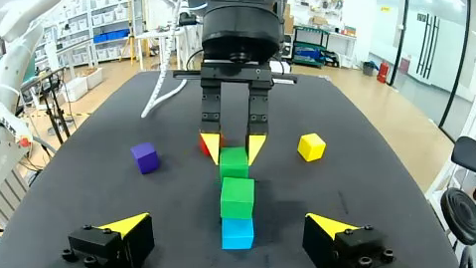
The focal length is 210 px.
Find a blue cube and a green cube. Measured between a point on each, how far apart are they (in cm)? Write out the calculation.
Blue cube: pixel (237, 229), depth ~ 19.0 cm
Green cube: pixel (237, 194), depth ~ 18.8 cm
Difference across the image ~ 3.6 cm
Depth difference = 19.0 - 18.8 = 0.2 cm
Total distance = sqrt(difference across the image**2 + depth difference**2) = sqrt(3.6**2 + 0.2**2) = 3.6 cm
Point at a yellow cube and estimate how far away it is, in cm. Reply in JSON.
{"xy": [312, 145], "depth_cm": 30.5}
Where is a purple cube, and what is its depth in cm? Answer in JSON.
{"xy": [144, 152], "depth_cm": 27.3}
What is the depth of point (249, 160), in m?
0.233
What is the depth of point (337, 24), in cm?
364.0
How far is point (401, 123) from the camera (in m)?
2.091
